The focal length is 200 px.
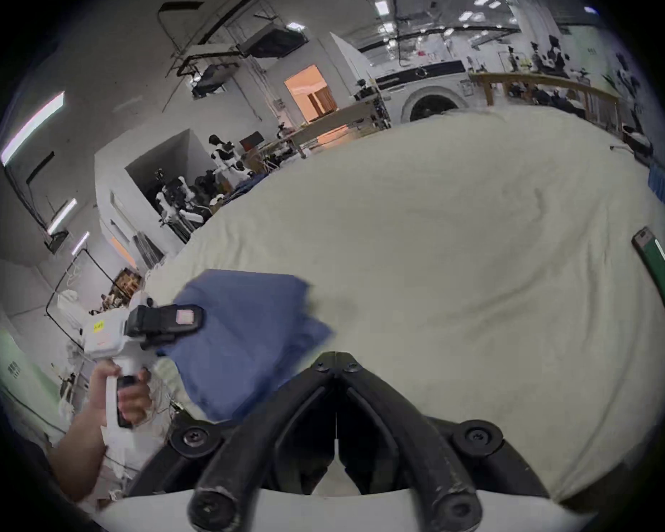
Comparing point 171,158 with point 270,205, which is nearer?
point 270,205

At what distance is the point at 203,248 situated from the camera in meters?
0.642

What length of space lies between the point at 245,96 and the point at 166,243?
4.634 meters

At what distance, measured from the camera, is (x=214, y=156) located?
2.930m

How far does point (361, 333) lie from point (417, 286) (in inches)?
2.73

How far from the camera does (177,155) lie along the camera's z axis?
385.1cm

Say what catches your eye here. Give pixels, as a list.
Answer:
- shirt [247,324]

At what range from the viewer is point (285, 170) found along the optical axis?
991 millimetres

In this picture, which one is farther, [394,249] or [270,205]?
[270,205]

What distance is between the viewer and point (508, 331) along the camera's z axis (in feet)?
0.370

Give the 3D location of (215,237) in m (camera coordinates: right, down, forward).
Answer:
(-0.416, -0.100, 0.649)

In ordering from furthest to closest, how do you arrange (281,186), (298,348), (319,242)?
(281,186) → (319,242) → (298,348)

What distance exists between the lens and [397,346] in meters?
0.154

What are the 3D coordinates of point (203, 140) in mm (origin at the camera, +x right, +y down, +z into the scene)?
(-3107, -2993, 3621)

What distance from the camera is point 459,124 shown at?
0.451m

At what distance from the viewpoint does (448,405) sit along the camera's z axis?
104 mm

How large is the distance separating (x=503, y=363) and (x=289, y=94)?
22.892 ft

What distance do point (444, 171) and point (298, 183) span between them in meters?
0.471
